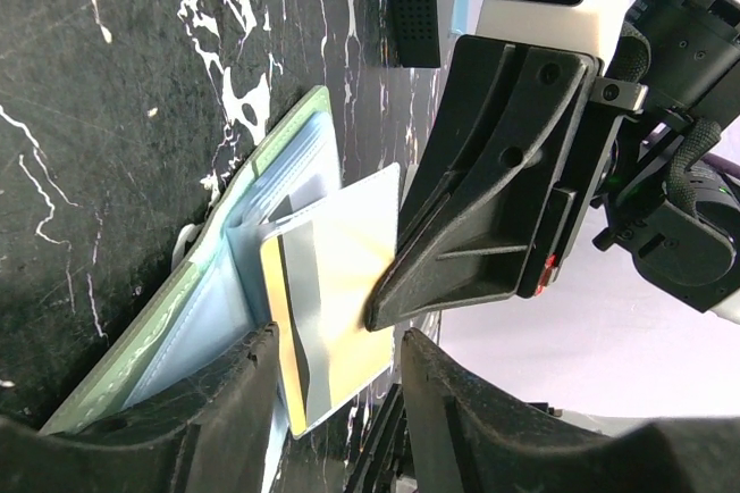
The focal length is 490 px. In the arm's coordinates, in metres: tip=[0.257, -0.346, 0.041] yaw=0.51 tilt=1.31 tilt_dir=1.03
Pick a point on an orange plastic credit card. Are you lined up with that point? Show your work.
Orange plastic credit card: pixel (350, 273)
Where the gripper would land, going straight down: (299, 329)
Error right in the picture ≈ 0.019 m
Error up in the picture ≈ 0.012 m
Picture right, in the arm's axes = (cos(yaw), sin(yaw)) = (cos(0.51), sin(0.51)) = (0.873, 0.488)
Picture up, in the arm's axes = (-sin(yaw), cos(yaw)) = (-0.488, 0.873)
Move = error right · picture right + error up · picture up = 0.019 · (0.873, 0.488) + 0.012 · (-0.488, 0.873) = (0.011, 0.020) m
Target = tip + move = (0.257, -0.346) + (0.011, 0.020) = (0.268, -0.326) m
Distance to move = √(0.011² + 0.020²) = 0.023 m
Lined up (within 0.02 m)? 0.023 ≥ 0.02, so no
